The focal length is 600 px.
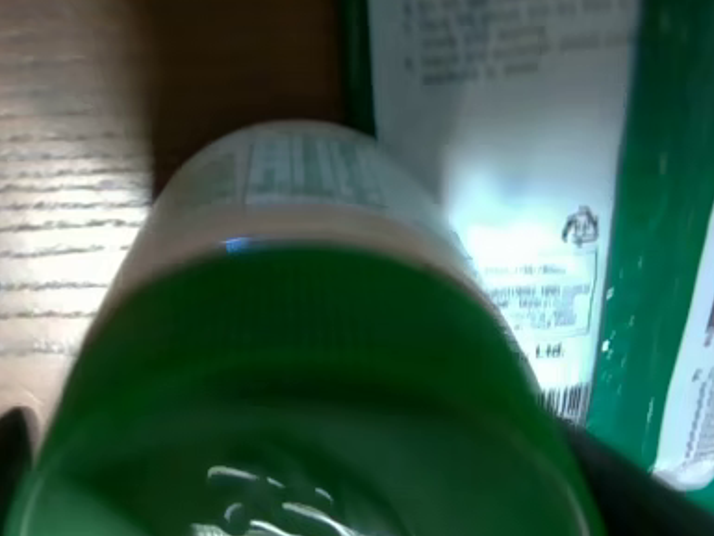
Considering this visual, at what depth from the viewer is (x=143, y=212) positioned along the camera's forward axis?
0.13 metres

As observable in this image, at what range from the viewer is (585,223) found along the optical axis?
0.14m

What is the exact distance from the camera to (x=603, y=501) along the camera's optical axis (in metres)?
0.07

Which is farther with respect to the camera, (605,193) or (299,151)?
(605,193)

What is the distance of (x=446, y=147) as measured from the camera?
0.13 metres

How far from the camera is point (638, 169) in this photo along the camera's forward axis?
0.14 meters

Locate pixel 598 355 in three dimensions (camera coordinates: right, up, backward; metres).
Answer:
(0.057, -0.021, -0.157)

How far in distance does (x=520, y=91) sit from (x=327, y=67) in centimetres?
3.9

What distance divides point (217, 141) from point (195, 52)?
1.9cm

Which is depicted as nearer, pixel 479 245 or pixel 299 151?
pixel 299 151

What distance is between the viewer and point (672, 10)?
4.70 inches

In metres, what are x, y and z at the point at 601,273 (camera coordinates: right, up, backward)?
(0.055, -0.001, -0.147)

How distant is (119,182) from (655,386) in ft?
0.46

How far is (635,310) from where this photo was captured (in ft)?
0.50

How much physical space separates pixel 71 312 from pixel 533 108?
0.373 feet

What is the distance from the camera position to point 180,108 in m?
0.12

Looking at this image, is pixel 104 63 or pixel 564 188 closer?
pixel 104 63

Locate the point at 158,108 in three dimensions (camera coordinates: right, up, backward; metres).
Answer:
(-0.042, 0.034, -0.121)

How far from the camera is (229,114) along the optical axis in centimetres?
12.6

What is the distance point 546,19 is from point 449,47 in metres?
0.02

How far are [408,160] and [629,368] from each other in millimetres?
78
